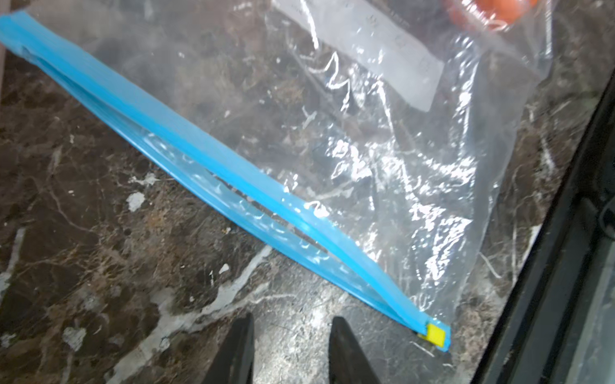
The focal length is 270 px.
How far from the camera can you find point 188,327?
0.14 m

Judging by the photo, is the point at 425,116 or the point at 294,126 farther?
the point at 425,116

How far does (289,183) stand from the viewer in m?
0.17

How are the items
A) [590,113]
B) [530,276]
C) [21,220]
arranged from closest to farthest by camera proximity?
[21,220]
[530,276]
[590,113]

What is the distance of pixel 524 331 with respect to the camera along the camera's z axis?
21.1 cm

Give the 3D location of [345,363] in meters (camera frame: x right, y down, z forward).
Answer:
(0.009, 0.042, 0.075)

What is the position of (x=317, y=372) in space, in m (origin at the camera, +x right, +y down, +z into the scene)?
(0.005, 0.093, 0.157)

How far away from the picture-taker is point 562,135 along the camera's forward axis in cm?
26.3

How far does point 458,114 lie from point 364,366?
0.21 metres

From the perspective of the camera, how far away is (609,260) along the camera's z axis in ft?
0.81

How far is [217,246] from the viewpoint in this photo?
149mm

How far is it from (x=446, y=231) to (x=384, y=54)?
0.428 ft

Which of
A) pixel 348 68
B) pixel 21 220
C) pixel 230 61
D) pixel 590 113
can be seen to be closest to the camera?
pixel 21 220

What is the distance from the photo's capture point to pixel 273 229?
159 millimetres

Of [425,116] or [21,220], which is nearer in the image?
[21,220]

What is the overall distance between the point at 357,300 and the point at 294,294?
0.130 feet

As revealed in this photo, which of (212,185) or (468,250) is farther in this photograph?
(468,250)

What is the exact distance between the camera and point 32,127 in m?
0.13

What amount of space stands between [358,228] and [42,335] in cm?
16.7

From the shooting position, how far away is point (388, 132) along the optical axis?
19.9 centimetres

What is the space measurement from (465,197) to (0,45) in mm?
291

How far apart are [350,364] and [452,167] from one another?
18.0 centimetres

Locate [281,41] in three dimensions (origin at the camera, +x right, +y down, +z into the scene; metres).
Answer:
(-0.019, -0.097, 0.182)
